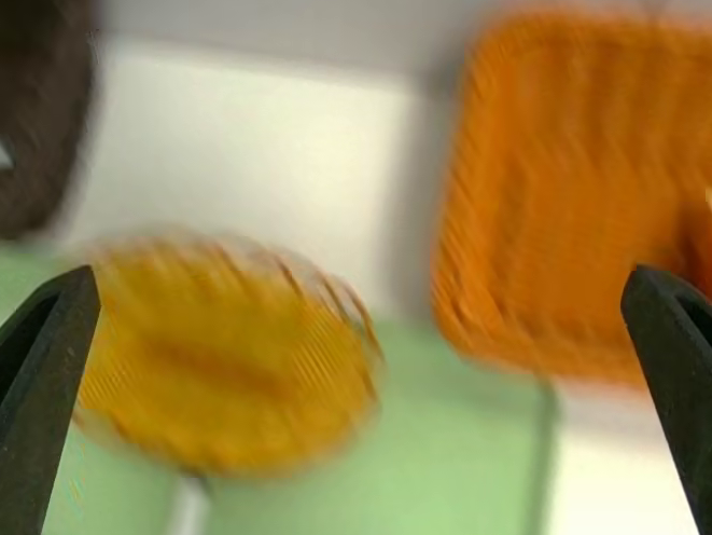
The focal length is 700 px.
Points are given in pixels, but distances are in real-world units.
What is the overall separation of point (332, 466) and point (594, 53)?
26.6 cm

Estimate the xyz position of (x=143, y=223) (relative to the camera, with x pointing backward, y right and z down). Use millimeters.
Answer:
(-439, -135, -28)

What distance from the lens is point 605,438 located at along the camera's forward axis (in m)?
0.39

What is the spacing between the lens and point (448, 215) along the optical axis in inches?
13.92

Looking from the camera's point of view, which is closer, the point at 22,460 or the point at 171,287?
the point at 22,460

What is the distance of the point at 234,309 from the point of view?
15.42 inches

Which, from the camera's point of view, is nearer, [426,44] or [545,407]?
[545,407]

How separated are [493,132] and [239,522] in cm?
25.8

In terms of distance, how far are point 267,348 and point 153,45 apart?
23.8 cm

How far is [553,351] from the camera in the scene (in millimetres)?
326

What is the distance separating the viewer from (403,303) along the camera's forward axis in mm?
418

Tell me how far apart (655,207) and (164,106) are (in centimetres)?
31.9

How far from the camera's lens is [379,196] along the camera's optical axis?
17.57 inches

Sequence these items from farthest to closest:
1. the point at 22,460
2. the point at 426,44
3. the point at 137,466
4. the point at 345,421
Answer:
the point at 426,44 → the point at 137,466 → the point at 345,421 → the point at 22,460

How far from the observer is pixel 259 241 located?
43.3 cm

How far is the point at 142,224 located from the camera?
1.439ft

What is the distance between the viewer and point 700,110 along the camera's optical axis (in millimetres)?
413

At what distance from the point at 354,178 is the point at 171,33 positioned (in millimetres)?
159

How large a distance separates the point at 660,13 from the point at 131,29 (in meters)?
0.32

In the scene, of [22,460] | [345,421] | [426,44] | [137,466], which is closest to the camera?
[22,460]

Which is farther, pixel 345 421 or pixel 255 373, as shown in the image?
pixel 255 373

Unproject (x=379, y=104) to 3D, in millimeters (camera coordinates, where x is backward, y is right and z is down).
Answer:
(-471, 14, -106)

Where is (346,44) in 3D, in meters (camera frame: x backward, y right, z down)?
(-0.452, -0.007, -0.139)
